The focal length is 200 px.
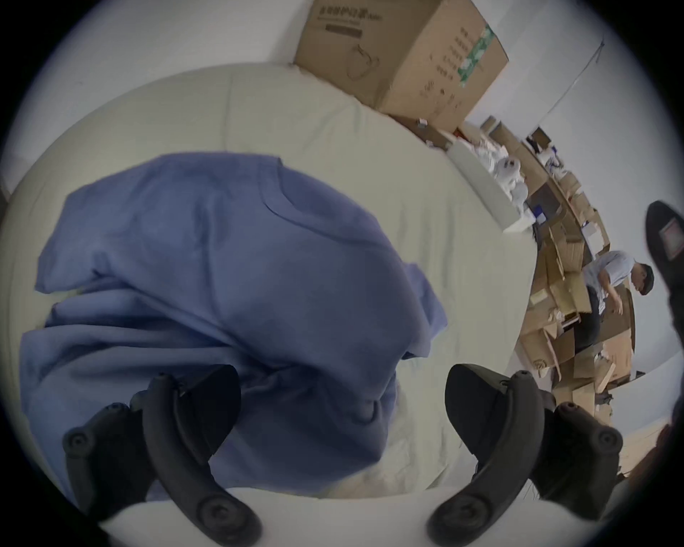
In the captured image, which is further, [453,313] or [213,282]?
[453,313]

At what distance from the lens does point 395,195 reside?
27.0cm

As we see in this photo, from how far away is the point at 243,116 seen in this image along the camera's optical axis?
0.813ft

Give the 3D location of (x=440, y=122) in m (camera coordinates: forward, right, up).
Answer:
(0.605, 0.393, 0.605)

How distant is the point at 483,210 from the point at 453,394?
18.48 inches

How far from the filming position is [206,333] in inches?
4.45

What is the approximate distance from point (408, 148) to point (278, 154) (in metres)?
0.302

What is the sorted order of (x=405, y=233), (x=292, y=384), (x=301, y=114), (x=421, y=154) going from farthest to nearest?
(x=421, y=154)
(x=301, y=114)
(x=405, y=233)
(x=292, y=384)

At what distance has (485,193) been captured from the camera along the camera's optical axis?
411 millimetres

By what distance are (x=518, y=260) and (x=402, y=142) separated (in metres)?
0.394

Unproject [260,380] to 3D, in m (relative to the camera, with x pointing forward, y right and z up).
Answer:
(0.114, -0.052, -0.070)

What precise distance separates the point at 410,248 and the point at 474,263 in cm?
13.5

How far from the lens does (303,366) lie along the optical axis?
12.2 centimetres

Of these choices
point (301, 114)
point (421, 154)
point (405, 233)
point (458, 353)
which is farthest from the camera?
point (421, 154)

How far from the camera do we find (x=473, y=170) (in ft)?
1.386

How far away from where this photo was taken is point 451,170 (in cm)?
42.1

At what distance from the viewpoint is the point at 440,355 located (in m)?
0.186

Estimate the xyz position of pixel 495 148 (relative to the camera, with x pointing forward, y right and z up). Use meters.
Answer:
(0.676, 0.743, 0.605)

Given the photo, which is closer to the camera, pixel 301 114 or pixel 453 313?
pixel 453 313

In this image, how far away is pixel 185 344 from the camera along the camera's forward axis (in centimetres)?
10.7

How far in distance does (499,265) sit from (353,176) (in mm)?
314

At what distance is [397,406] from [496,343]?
19.2 centimetres
